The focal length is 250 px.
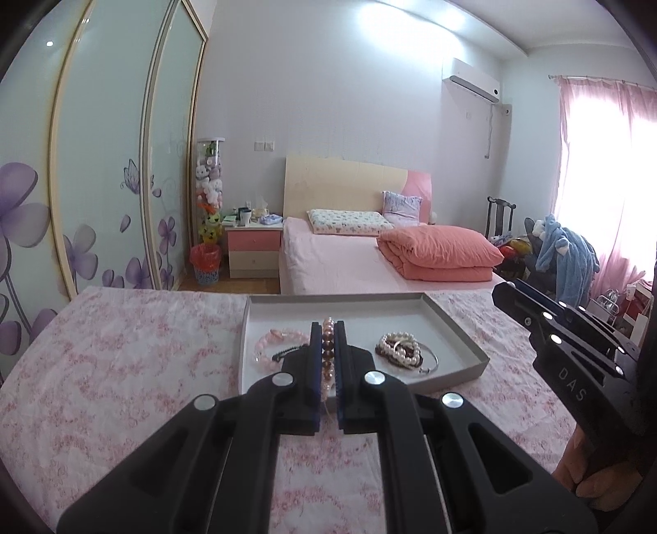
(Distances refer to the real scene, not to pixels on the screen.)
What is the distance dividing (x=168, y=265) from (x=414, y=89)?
2.762 m

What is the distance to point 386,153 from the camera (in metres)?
2.223

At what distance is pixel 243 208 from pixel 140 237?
1000 mm

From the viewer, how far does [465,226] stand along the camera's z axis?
2.730 meters

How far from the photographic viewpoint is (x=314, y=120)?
1980 mm

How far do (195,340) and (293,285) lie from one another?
91.4 centimetres

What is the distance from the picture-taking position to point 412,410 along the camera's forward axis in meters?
0.062

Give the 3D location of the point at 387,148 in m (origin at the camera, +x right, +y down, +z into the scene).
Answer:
(0.585, -1.158, 2.206)

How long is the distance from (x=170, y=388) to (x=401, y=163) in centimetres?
254.7

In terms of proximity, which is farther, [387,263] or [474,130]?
[474,130]

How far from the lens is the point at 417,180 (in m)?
2.321

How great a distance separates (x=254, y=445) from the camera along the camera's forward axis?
0.164 ft

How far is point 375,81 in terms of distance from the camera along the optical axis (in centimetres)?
191.1

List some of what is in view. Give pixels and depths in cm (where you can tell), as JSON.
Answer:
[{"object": "pale pink bead bracelet", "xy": [267, 343]}, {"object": "pink floral cloth", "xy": [123, 362], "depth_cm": 24.3}, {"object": "bead necklace", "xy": [327, 349]}, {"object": "shallow grey tray", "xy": [438, 331], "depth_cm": 39.5}]

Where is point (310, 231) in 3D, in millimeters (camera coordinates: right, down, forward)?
(-128, -281, 1909)

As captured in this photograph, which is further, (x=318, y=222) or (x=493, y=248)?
(x=318, y=222)

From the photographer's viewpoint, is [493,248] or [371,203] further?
[371,203]

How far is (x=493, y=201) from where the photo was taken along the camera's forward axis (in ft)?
7.134
